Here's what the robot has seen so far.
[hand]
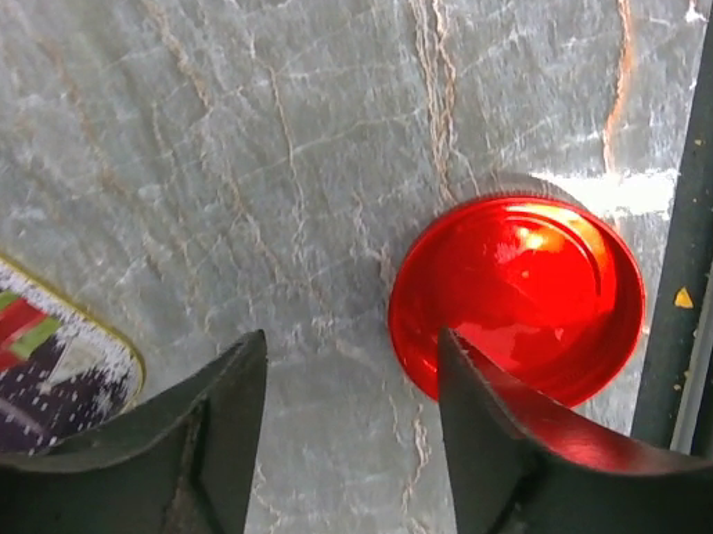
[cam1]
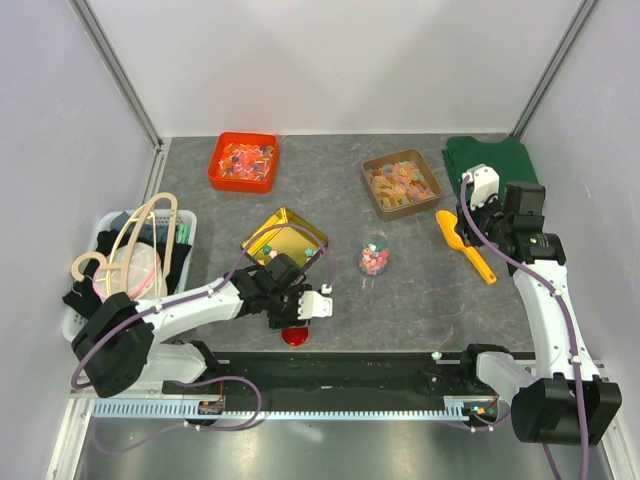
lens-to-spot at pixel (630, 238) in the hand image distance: 14.2 centimetres
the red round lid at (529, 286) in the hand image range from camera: 14.5 centimetres
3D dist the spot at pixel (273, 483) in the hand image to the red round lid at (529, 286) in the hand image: 11.0 centimetres
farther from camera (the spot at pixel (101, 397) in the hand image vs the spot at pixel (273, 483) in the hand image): the spot at pixel (273, 483) in the hand image
